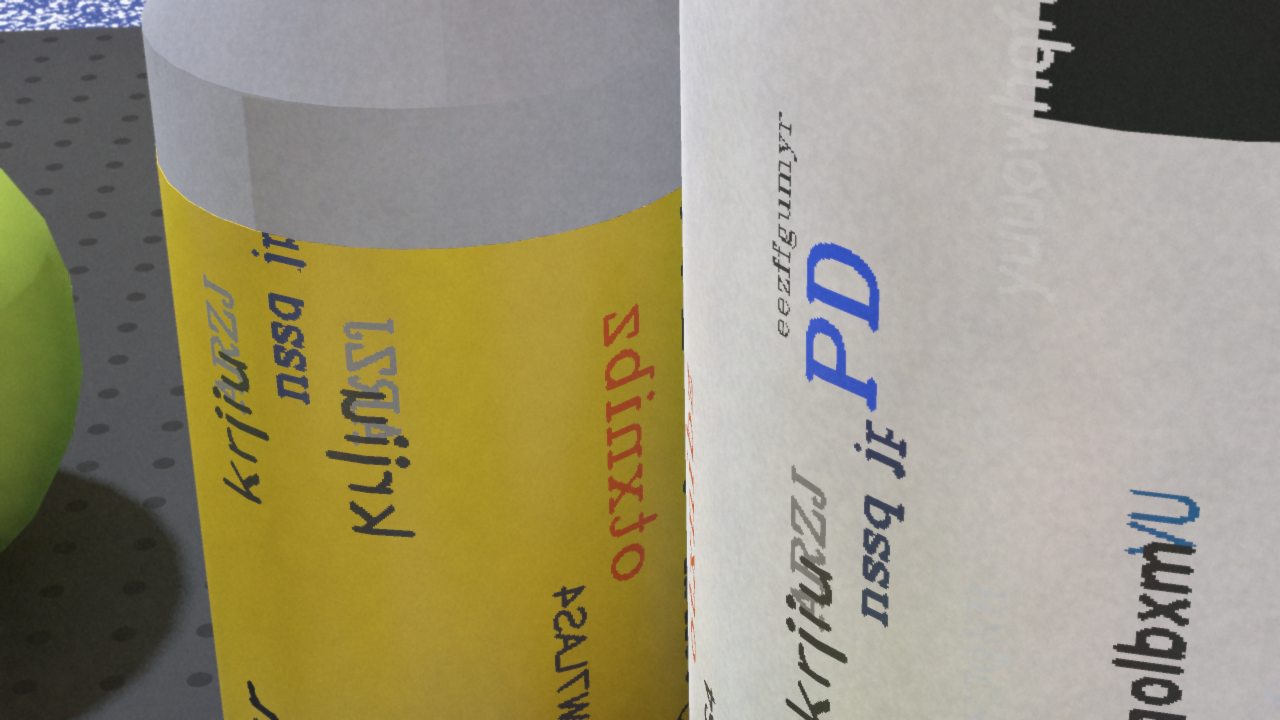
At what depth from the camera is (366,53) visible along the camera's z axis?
0.251 metres

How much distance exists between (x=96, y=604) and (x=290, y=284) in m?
0.121

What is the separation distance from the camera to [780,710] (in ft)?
0.688

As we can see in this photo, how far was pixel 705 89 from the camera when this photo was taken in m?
0.197

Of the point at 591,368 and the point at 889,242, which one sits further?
the point at 591,368

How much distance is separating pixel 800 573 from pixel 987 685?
0.060ft

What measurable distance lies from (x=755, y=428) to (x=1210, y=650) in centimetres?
4.0

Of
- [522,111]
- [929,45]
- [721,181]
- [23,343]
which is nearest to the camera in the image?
[929,45]

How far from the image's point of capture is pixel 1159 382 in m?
0.174

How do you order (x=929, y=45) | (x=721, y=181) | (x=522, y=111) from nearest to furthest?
(x=929, y=45)
(x=721, y=181)
(x=522, y=111)

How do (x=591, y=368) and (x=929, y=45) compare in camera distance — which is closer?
(x=929, y=45)

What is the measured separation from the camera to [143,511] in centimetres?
39.0

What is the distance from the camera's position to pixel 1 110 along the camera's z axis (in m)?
0.534

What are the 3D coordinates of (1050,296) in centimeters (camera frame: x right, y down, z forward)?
(2.8, -0.4, 17.4)

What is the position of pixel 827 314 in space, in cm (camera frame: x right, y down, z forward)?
(1.4, -0.3, 18.7)

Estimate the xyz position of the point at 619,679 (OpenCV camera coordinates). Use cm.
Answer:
(-0.2, 3.6, 28.9)

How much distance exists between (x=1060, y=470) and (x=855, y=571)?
2.2 cm

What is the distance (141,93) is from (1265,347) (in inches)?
15.81

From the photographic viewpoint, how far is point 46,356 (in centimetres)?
34.5

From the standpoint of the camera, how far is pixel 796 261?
0.189 metres

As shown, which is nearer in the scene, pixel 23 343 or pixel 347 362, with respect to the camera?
pixel 347 362

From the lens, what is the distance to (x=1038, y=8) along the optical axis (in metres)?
0.165
